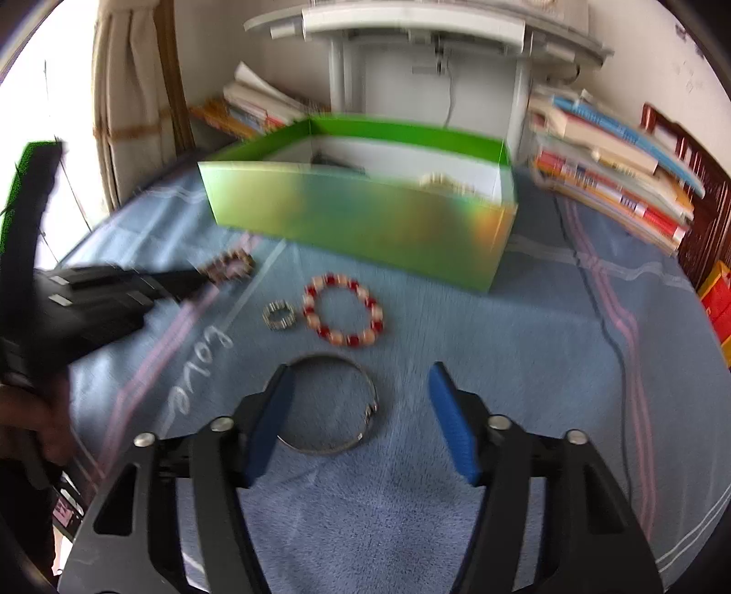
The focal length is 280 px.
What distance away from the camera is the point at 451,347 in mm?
166

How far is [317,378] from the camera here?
15.4 cm

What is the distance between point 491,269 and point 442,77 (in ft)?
1.579

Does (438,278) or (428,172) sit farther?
(428,172)

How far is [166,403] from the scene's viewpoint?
0.137 m

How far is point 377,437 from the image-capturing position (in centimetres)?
13.1

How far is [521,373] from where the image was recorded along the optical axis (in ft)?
0.492

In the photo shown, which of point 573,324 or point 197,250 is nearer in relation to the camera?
point 573,324

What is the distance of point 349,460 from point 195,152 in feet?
2.026

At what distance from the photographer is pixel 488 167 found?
0.964 ft

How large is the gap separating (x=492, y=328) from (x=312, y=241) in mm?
157

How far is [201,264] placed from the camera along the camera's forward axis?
229 millimetres

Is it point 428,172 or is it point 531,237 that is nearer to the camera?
point 531,237

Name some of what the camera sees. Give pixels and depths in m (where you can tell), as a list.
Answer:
- green box [366, 220]: 0.193 m
- silver bangle [336, 405]
- small metal ring bracelet [280, 316]

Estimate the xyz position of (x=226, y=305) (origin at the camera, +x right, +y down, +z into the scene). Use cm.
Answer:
(-10.1, 0.6, 19.4)

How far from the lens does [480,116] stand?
446 mm

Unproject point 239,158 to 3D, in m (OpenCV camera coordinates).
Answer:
(-0.135, -0.152, 0.262)

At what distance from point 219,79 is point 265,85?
0.249m
